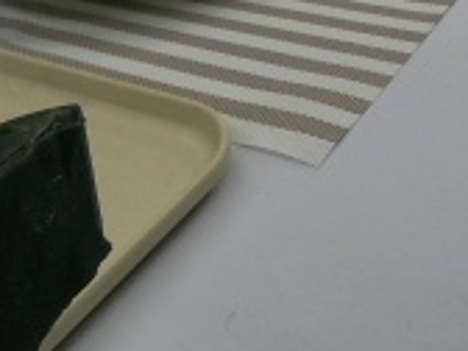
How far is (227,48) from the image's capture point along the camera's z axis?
312mm

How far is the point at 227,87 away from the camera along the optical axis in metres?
0.28

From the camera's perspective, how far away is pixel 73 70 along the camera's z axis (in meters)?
0.29

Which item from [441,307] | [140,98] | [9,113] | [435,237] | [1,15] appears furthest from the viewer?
[1,15]

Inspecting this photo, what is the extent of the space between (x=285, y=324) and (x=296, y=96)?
119 mm

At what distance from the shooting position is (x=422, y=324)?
0.552 ft

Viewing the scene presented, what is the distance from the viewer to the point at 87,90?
11.10 inches

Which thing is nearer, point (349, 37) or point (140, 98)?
point (140, 98)

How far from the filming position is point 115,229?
21.8cm

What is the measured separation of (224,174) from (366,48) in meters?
0.11

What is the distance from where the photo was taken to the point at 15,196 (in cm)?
7.7

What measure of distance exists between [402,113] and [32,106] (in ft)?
0.54

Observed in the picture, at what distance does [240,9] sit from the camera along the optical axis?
13.62 inches

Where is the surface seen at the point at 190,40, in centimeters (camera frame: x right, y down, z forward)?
(-2.1, -7.1, 32.5)

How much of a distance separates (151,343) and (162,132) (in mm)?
98

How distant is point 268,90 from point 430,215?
0.10 metres

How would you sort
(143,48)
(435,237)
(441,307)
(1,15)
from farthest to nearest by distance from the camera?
(1,15)
(143,48)
(435,237)
(441,307)

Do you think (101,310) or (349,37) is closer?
(101,310)

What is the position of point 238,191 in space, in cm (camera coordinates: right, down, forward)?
(0.3, 0.5, 22.8)

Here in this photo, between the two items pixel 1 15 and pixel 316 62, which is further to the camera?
pixel 1 15

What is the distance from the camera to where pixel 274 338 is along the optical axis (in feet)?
0.58

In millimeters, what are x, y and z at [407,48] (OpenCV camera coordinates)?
(86, -63, 287)
